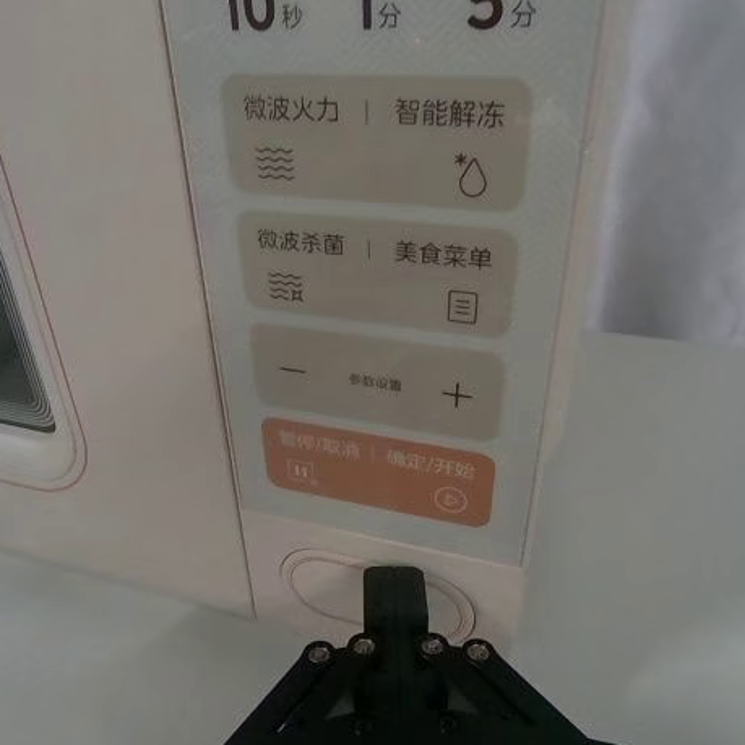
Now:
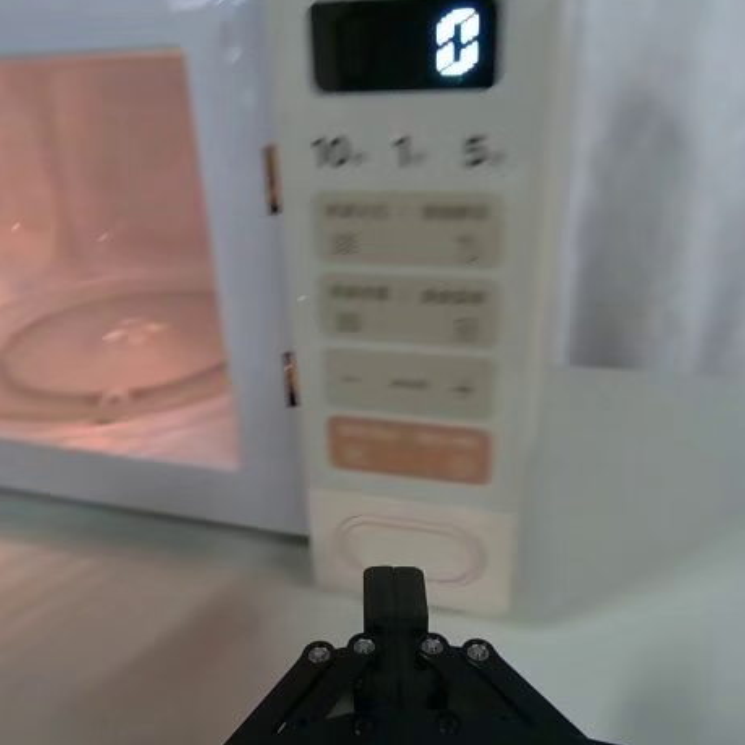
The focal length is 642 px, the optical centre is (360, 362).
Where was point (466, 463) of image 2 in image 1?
[459, 496]
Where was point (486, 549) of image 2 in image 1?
[482, 606]
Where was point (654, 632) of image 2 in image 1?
[705, 711]
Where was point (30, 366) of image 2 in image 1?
out of view
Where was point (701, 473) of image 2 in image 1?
out of view
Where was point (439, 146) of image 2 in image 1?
out of view
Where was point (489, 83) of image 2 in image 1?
out of view
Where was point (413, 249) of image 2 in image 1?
[382, 173]
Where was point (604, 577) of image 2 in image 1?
[639, 623]
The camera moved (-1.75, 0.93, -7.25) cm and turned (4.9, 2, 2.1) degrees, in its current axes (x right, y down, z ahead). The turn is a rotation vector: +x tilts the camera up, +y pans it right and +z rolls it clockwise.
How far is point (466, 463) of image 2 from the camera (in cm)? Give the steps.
Same point in image 1: (459, 496)
Lens distortion: small
Corrected for the turn = (459, 496) rotated by (-4.9, -2, -2.1) degrees = (444, 550)
Shift in y = 550 − 463 = 87 px
Pixels from centre = 550 − 362 = 188 px
Depth = (focal length × move down − pixels from centre × move ahead) ÷ shift = (642 × 0.93 − 188 × (-7.25)) ÷ 87 = (597.06 − (-1363)) ÷ 87 = 1960.06 ÷ 87 = 22.5 cm
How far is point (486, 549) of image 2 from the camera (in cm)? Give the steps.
Same point in image 1: (482, 606)
Lens distortion: small
Corrected for the turn = (482, 606) rotated by (-4.9, -2, -2.1) degrees = (473, 665)
Shift in y = 665 − 549 = 116 px
Pixels from centre = 665 − 362 = 303 px
Depth = (focal length × move down − pixels from centre × move ahead) ÷ shift = (642 × 0.93 − 303 × (-7.25)) ÷ 116 = (597.06 − (-2196.75)) ÷ 116 = 2793.81 ÷ 116 = 24.1 cm
